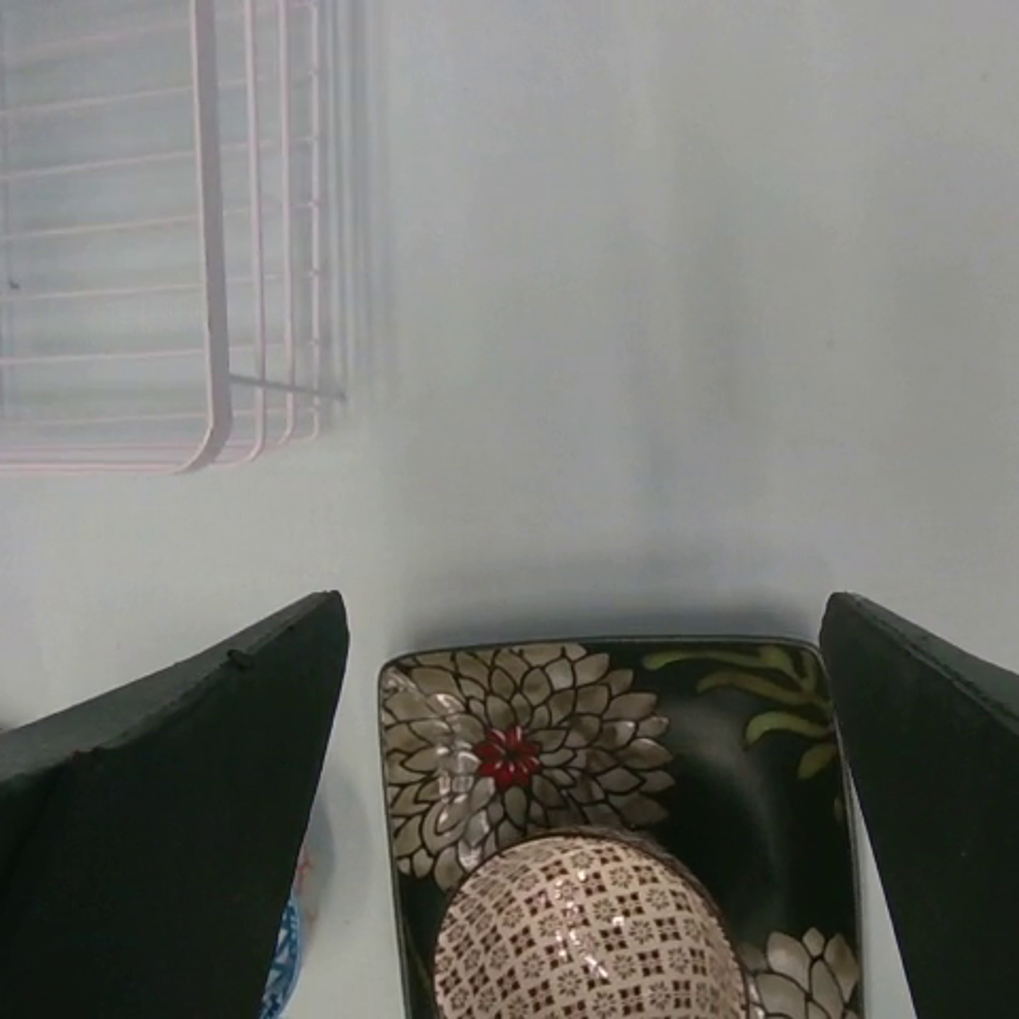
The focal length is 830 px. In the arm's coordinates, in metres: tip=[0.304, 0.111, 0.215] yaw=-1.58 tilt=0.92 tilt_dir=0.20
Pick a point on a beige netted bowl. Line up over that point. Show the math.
Beige netted bowl: at (582, 924)
Where the gripper would land: (720, 549)
Gap right in the picture ~ -0.038 m
Gap up in the picture ~ -0.123 m
Picture right, in the arm's axes = (cos(yaw), sin(yaw)) = (cos(-1.58), sin(-1.58)) = (-0.009, -1.000)
Picture up, in the arm's axes = (-sin(yaw), cos(yaw)) = (1.000, -0.009)
Move = gap right * picture right + gap up * picture up = -0.038 * (-0.009, -1.000) + (-0.123) * (1.000, -0.009) = (-0.123, 0.039) m
Target = tip + move = (0.304, 0.111) + (-0.123, 0.039) = (0.181, 0.150) m
Length of the move = sqrt((-0.123)**2 + 0.039**2) = 0.129 m
Lined up already (within 0.02 m)? 0.129 >= 0.02, so no
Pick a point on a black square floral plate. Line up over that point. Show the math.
Black square floral plate: at (695, 744)
Where the gripper would land: (720, 549)
Gap right in the picture ~ -0.009 m
Gap up in the picture ~ -0.078 m
Picture right, in the arm's axes = (cos(yaw), sin(yaw)) = (cos(-1.58), sin(-1.58)) = (-0.009, -1.000)
Picture up, in the arm's axes = (-sin(yaw), cos(yaw)) = (1.000, -0.009)
Move = gap right * picture right + gap up * picture up = -0.009 * (-0.009, -1.000) + (-0.078) * (1.000, -0.009) = (-0.078, 0.010) m
Target = tip + move = (0.304, 0.111) + (-0.078, 0.010) = (0.226, 0.121) m
Length of the move = sqrt((-0.078)**2 + 0.010**2) = 0.079 m
Lined up already (within 0.02 m)? 0.079 >= 0.02, so no
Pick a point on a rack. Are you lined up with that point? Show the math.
Rack: at (115, 160)
Where the gripper would land: (720, 549)
Gap right in the picture ~ -0.289 m
Gap up in the picture ~ 0.190 m
Picture right, in the arm's axes = (cos(yaw), sin(yaw)) = (cos(-1.58), sin(-1.58)) = (-0.009, -1.000)
Picture up, in the arm's axes = (-sin(yaw), cos(yaw)) = (1.000, -0.009)
Move = gap right * picture right + gap up * picture up = -0.289 * (-0.009, -1.000) + 0.190 * (1.000, -0.009) = (0.193, 0.287) m
Target = tip + move = (0.304, 0.111) + (0.193, 0.287) = (0.497, 0.398) m
Length of the move = sqrt(0.193**2 + 0.287**2) = 0.346 m
Lined up (within 0.02 m)? 0.346 >= 0.02, so no
